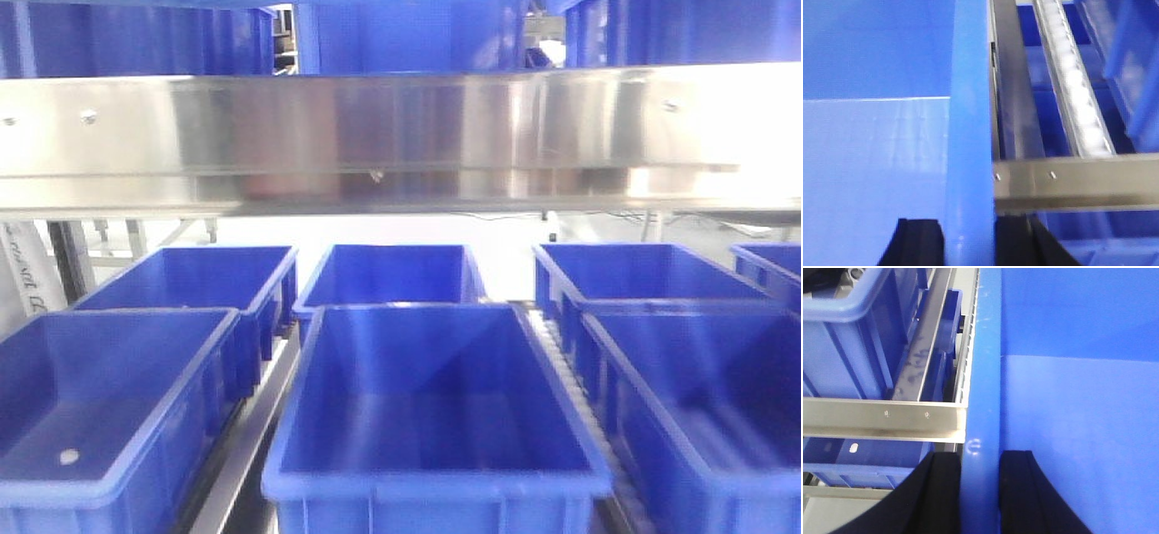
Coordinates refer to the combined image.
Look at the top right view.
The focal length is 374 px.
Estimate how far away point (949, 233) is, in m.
0.102
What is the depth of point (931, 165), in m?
0.319
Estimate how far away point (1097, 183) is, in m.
0.382
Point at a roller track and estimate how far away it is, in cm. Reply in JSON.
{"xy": [1072, 75], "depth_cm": 48.1}
